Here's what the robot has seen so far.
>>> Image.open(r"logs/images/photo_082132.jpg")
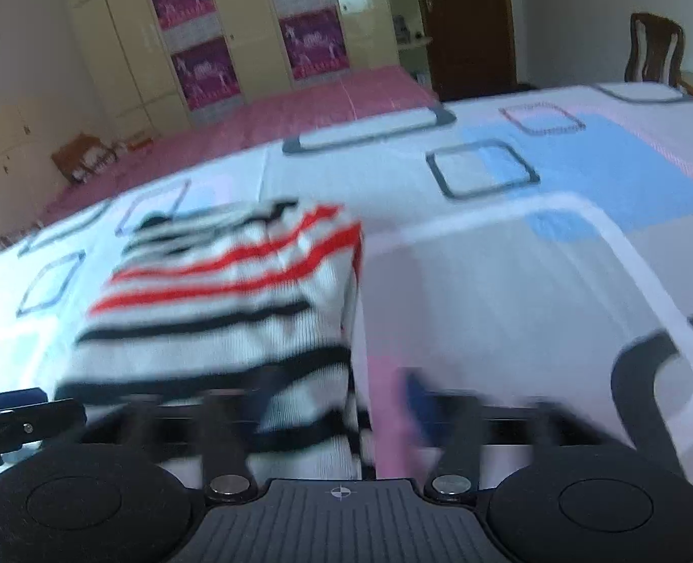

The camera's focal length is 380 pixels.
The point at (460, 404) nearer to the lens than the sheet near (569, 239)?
Yes.
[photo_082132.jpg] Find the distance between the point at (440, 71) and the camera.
2712 mm.
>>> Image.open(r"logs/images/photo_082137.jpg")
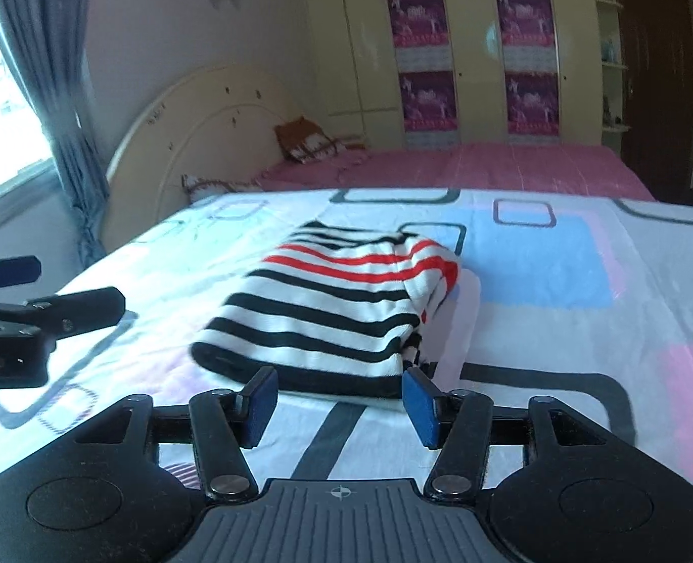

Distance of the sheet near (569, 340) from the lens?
324 mm.
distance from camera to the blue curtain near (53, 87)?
746 mm.
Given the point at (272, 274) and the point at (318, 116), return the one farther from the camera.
The point at (318, 116).
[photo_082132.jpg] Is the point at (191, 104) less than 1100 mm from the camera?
No.
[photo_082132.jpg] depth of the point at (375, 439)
193 mm.
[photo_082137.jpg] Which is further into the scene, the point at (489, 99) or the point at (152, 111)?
The point at (489, 99).
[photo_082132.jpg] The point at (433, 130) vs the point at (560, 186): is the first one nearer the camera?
No.
